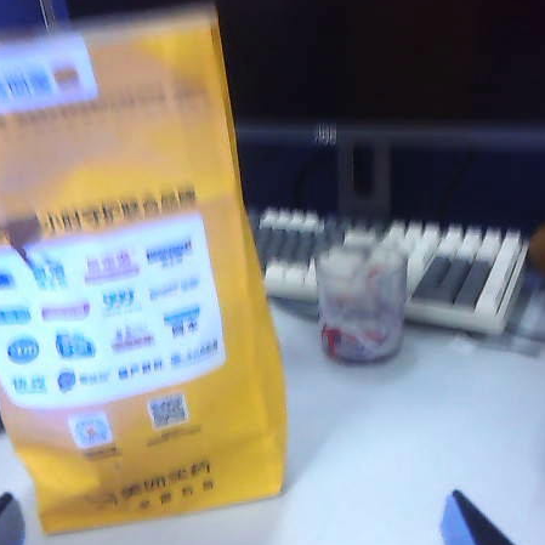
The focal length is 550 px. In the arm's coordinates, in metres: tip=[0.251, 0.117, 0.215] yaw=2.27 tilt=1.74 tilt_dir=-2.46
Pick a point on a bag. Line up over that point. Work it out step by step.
Bag: pixel (95, 276)
Spot straight below the gripper: below the picture
Gap right in the picture ~ -0.085 m
Gap up in the picture ~ 0.167 m
Picture right, in the arm's axes = (cos(yaw), sin(yaw)) = (cos(2.27), sin(2.27)) = (-0.644, 0.765)
Picture up, in the arm's axes = (-sin(yaw), cos(yaw)) = (-0.765, -0.644)
Move = gap right * picture right + gap up * picture up = -0.085 * (-0.644, 0.765) + 0.167 * (-0.765, -0.644) = (-0.073, -0.173) m
New position = tip + move = (0.251, 0.117) + (-0.073, -0.173) = (0.178, -0.056) m
Length of the move = sqrt((-0.073)**2 + (-0.173)**2) = 0.188 m
Lined up before moving (within 0.02 m)? 0.188 >= 0.02, so no
